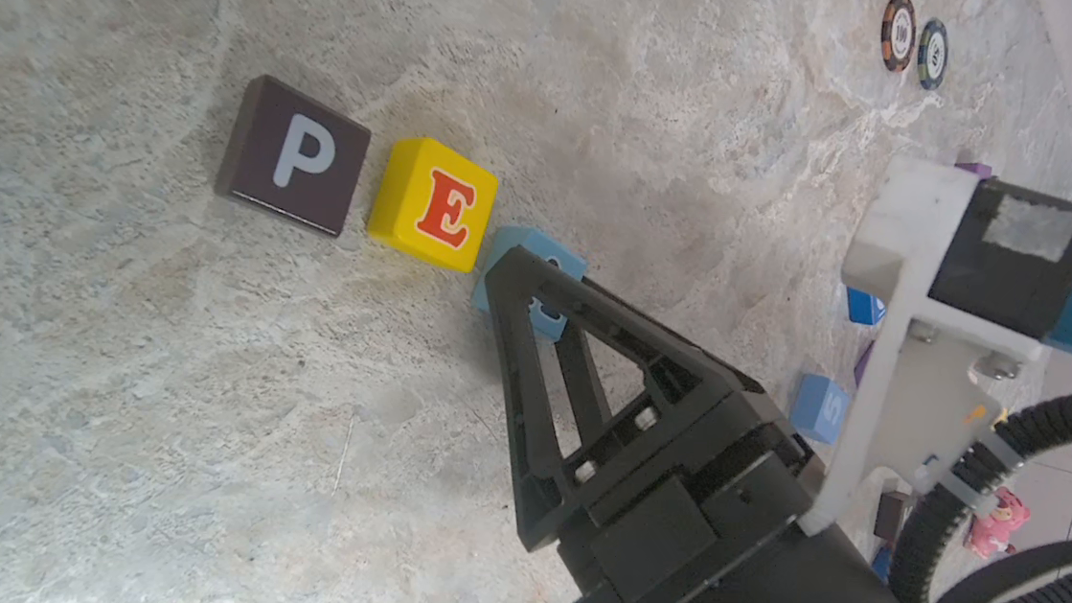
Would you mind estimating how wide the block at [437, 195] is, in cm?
3 centimeters
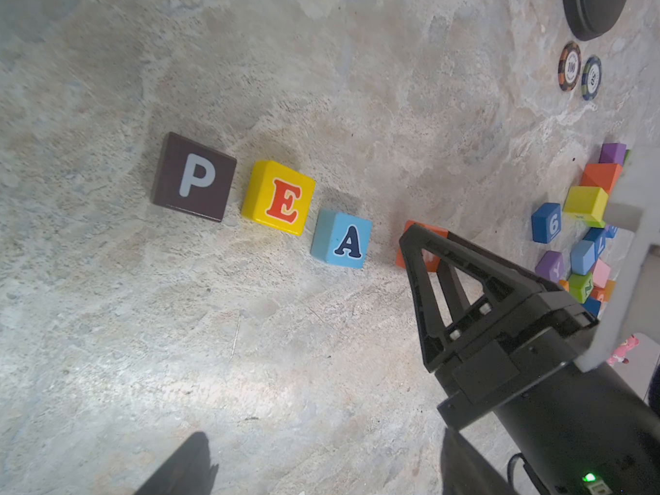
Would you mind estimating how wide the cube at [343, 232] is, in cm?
3 centimeters
